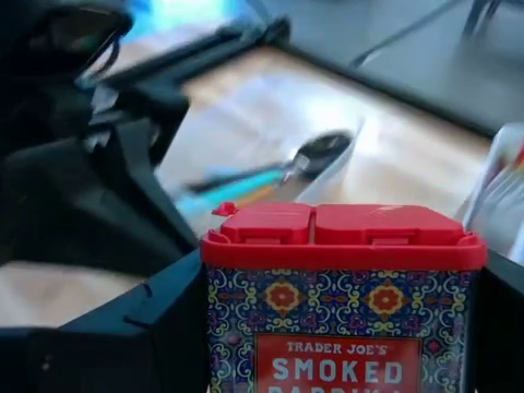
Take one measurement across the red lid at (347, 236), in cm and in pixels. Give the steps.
Physical size ≈ 6.0 cm
Endpoints: (204, 235), (477, 237)
Size in the image = √((477 − 204)² + (237 − 235)²) = 273 px
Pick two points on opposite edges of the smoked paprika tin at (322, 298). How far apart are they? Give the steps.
Physical size ≈ 5.5 cm
Endpoints: (209, 298), (471, 298)
Size in the image = 471 − 209 = 262 px
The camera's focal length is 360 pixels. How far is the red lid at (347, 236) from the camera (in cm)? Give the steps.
Depth = focal length × physical size ÷ size in the image = 360 × 6.0 ÷ 273 = 7.9 cm
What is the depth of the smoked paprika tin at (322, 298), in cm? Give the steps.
Depth = focal length × physical size ÷ size in the image = 360 × 5.5 ÷ 262 = 7.6 cm
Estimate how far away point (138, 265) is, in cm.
14.5
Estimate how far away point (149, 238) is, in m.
0.143
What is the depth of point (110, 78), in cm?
51.1
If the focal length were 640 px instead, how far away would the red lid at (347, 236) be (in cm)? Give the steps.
Depth = focal length × physical size ÷ size in the image = 640 × 6.0 ÷ 273 = 14.1 cm
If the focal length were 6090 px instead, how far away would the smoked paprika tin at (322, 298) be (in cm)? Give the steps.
Depth = focal length × physical size ÷ size in the image = 6090 × 5.5 ÷ 262 = 127.8 cm
